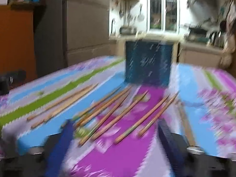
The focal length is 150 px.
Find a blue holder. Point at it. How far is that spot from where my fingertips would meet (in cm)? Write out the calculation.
Where the fingertips would meet: pixel (115, 122), depth ≈ 12.9 cm
Blue holder: pixel (148, 66), depth ≈ 43.7 cm
Ahead = object depth - fingertip depth = 43.7 - 12.9 = 30.8 cm
Right of the fingertips ≈ 9.9 cm
Down from the fingertips ≈ -8.0 cm
Straight-line distance = √(ahead² + right² + down²) = √(30.8² + 9.9² + (-8.0)²) = 33.3 cm
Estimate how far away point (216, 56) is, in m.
1.363
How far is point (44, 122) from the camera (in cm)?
26.2
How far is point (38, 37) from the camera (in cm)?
103.2
